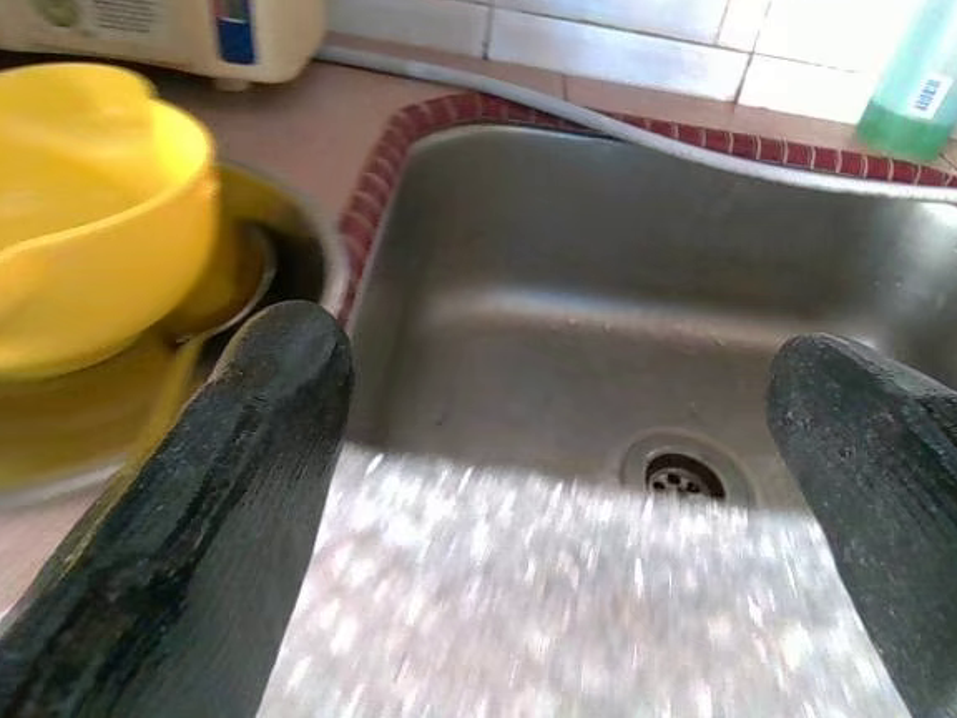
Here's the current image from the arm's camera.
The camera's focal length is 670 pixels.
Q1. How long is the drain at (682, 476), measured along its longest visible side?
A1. 5.0 cm

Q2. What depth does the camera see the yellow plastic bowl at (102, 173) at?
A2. 22.2 cm

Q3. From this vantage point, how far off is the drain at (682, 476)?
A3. 43.8 cm

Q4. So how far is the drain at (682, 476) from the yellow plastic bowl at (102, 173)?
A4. 36.0 cm

